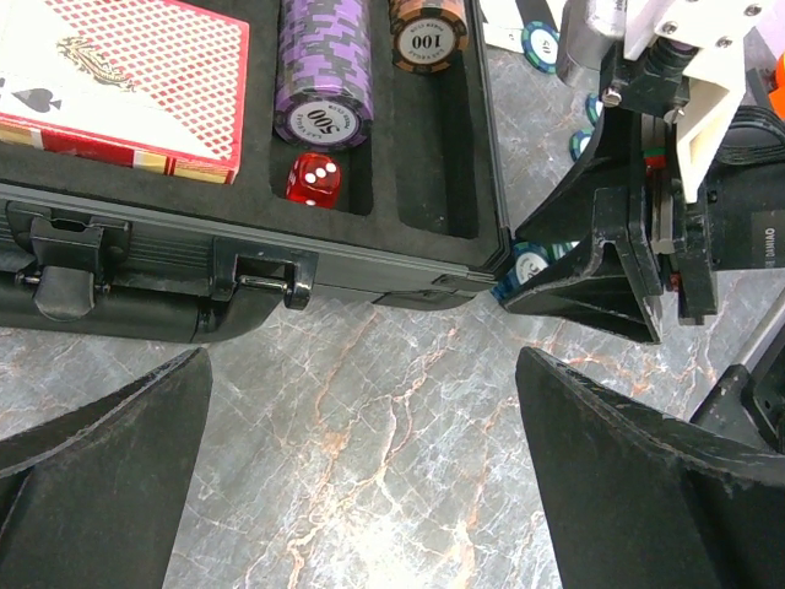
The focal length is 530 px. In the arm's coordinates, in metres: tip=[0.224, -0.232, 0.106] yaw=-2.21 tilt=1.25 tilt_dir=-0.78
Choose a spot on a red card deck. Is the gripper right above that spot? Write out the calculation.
Red card deck: at (103, 80)
Going straight down, the gripper lands at: (277, 406)
Gap right in the image ≈ -0.080 m
Gap up in the image ≈ 0.088 m
Image right, in the arm's axes = (cos(yaw), sin(yaw)) = (cos(-2.21), sin(-2.21)) = (-0.597, -0.803)
Image up, in the arm's axes = (-sin(yaw), cos(yaw)) = (0.803, -0.597)
Move = gap right · image right + gap up · image up = -0.080 · (-0.597, -0.803) + 0.088 · (0.803, -0.597) = (0.118, 0.012) m
New position = tip + move = (0.224, -0.232) + (0.118, 0.012) = (0.342, -0.220) m
Length of the move = √(0.118² + 0.012²) = 0.119 m
Lined up (within 0.02 m)? 0.119 ≥ 0.02, so no
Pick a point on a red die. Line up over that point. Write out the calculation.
Red die: at (313, 187)
Going straight down, the gripper lands at: (277, 406)
Gap right in the image ≈ -0.006 m (as if seen from straight overhead; perspective puts the point's pixel right of the landing spot)
Gap up in the image ≈ 0.074 m
Image right, in the arm's axes = (cos(yaw), sin(yaw)) = (cos(-2.21), sin(-2.21)) = (-0.597, -0.803)
Image up, in the arm's axes = (-sin(yaw), cos(yaw)) = (0.803, -0.597)
Move = gap right · image right + gap up · image up = -0.006 · (-0.597, -0.803) + 0.074 · (0.803, -0.597) = (0.063, -0.039) m
New position = tip + move = (0.224, -0.232) + (0.063, -0.039) = (0.287, -0.271) m
Length of the move = √(0.063² + (-0.039)²) = 0.074 m
Lined up before the move (within 0.02 m)? 0.074 ≥ 0.02, so no
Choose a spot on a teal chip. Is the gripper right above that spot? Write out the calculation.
Teal chip: at (540, 39)
Going straight down, the gripper lands at: (277, 406)
Gap right in the image ≈ 0.174 m
Gap up in the image ≈ 0.266 m
Image right, in the arm's axes = (cos(yaw), sin(yaw)) = (cos(-2.21), sin(-2.21)) = (-0.597, -0.803)
Image up, in the arm's axes = (-sin(yaw), cos(yaw)) = (0.803, -0.597)
Move = gap right · image right + gap up · image up = 0.174 · (-0.597, -0.803) + 0.266 · (0.803, -0.597) = (0.110, -0.299) m
New position = tip + move = (0.224, -0.232) + (0.110, -0.299) = (0.334, -0.531) m
Length of the move = √(0.110² + (-0.299)²) = 0.319 m
Lined up (within 0.02 m)? 0.319 ≥ 0.02, so no
